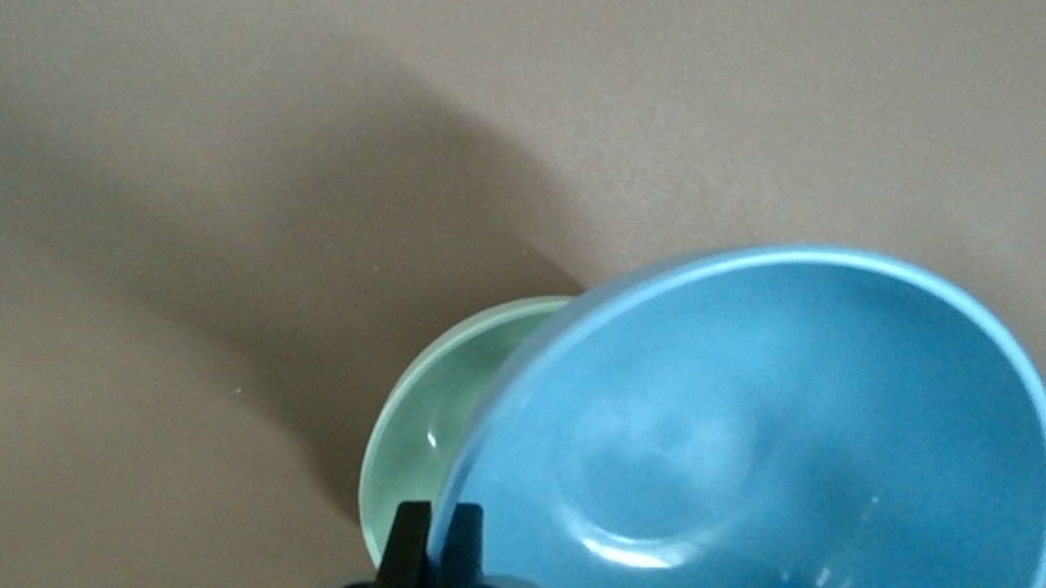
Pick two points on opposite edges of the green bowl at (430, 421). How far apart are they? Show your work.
True span ≈ 8.9 cm
Edges: (361, 524), (510, 301)
Span in pixels = √((510 − 361)² + (524 − 301)²) = 268 px
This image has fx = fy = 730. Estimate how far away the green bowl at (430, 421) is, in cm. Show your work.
Distance from the camera = focal length × true span / span in pixels = 730 × 8.9 / 268 = 24.2 cm
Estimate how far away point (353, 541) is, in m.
0.30
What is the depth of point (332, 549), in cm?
29.8
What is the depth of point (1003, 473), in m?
0.15
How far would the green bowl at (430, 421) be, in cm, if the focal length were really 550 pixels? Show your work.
Distance from the camera = focal length × true span / span in pixels = 550 × 8.9 / 268 = 18.3 cm
